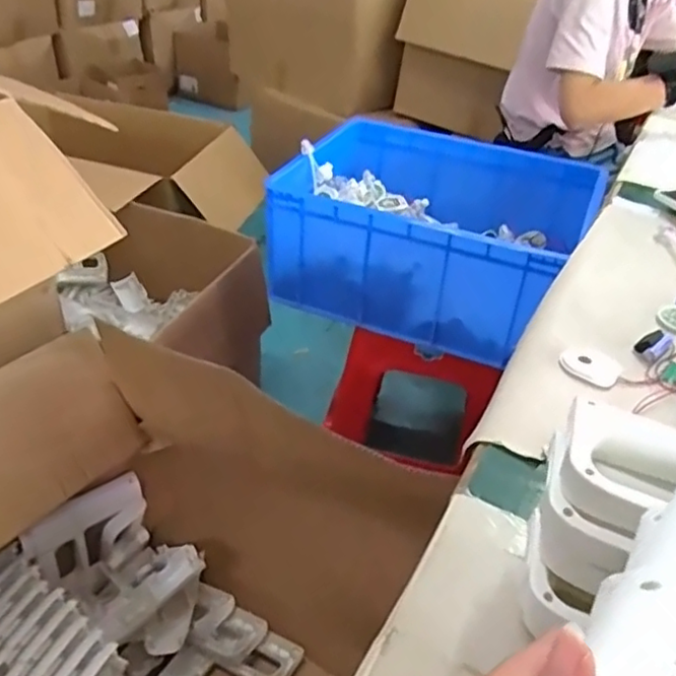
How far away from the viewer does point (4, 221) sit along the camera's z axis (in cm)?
72.1

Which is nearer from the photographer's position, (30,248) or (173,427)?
(30,248)

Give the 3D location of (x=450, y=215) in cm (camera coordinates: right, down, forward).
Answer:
(23.8, -25.9, 138.8)

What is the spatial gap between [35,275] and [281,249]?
50.1cm

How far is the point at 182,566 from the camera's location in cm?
113.2

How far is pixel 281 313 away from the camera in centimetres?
180.2

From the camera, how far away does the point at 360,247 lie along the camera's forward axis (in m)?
1.086

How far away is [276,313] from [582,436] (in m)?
1.428

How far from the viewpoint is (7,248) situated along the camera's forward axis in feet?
2.374

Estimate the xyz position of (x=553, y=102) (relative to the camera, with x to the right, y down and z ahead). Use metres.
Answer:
(0.451, -0.494, 1.369)

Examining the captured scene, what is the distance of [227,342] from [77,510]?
422 millimetres

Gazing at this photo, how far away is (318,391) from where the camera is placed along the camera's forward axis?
1.962 metres

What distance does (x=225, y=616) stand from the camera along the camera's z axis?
117.1cm

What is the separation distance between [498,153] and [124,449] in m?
0.903

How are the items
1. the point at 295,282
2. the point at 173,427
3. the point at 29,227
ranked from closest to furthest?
the point at 29,227 → the point at 173,427 → the point at 295,282

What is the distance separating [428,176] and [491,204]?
0.143 meters

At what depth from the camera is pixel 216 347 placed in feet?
4.313

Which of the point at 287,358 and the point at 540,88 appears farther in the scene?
the point at 287,358

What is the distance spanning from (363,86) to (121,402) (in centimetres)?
151.4

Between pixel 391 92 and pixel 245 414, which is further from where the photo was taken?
pixel 391 92

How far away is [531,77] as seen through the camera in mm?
1369

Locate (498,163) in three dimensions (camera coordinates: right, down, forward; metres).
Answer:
(0.324, -0.351, 1.320)

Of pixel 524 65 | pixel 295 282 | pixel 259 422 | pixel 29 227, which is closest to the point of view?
pixel 29 227
